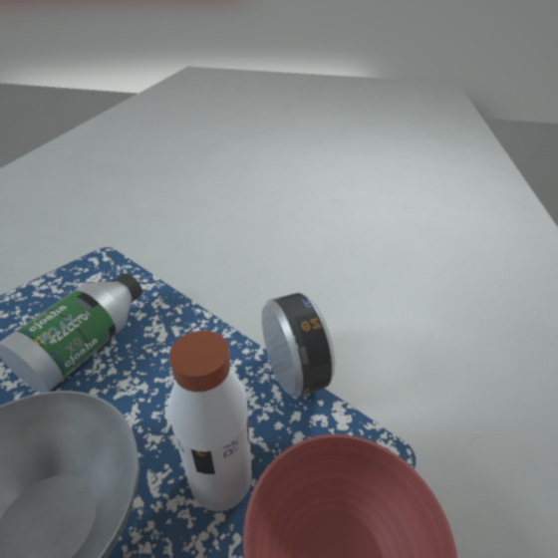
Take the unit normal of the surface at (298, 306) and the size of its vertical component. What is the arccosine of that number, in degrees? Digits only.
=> 3
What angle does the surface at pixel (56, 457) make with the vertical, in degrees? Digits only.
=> 51
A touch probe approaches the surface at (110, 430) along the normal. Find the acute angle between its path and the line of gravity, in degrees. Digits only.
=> 57
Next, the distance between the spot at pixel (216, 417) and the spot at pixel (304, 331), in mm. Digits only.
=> 110
